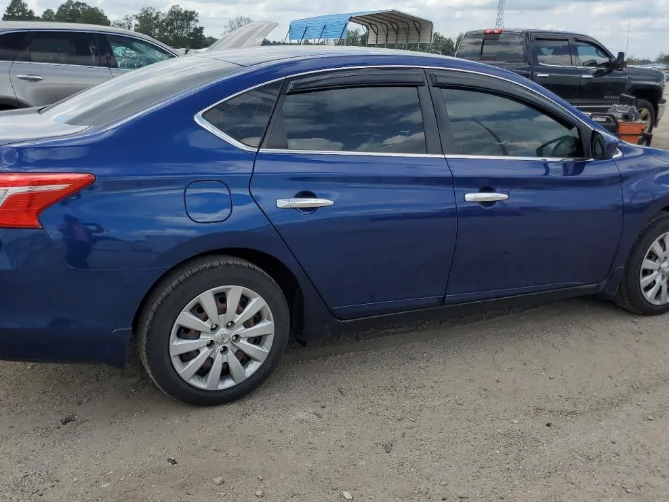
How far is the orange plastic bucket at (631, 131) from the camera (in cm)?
921.1
